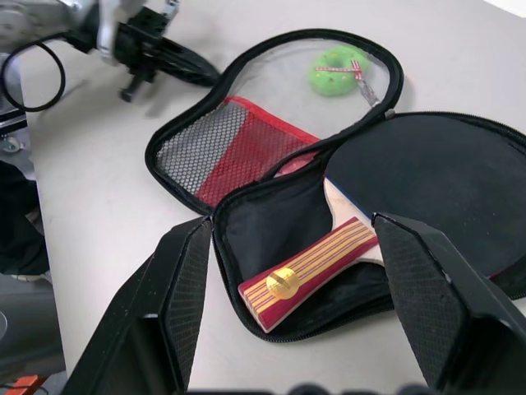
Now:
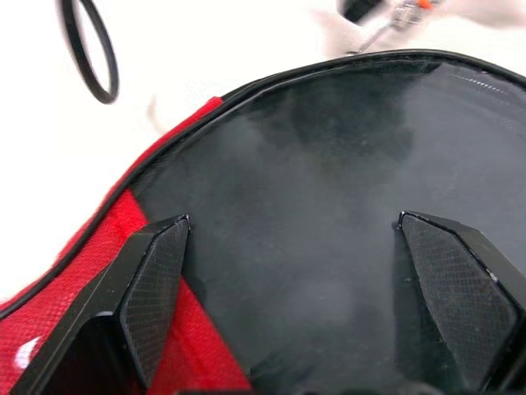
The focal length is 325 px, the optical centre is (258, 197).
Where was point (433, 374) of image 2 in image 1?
[273, 239]
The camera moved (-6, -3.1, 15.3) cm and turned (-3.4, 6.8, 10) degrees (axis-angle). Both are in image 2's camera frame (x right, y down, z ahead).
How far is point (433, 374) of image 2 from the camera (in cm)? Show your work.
Match in image 1: (273, 239)
Lens distortion: small
With the camera's turn undone = (273, 239) rotated by (3.4, -6.8, -10) degrees = (240, 220)
Disparity in x = 240 − 433 = -193 px
Pixels from centre = 240 − 258 = -18 px
Depth = (focal length × move right − pixels from centre × move ahead) ÷ disparity = (325 × (-6) − (-18) × 15.3) ÷ (-193) = (-1950 − (-275.4)) ÷ (-193) = -1674.6 ÷ (-193) = 8.7 cm
